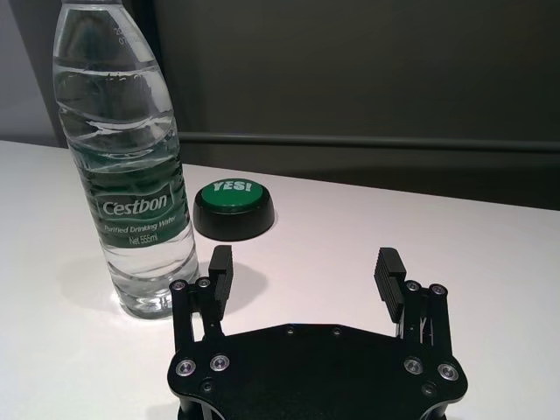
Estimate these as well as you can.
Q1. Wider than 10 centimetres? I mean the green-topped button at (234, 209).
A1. no

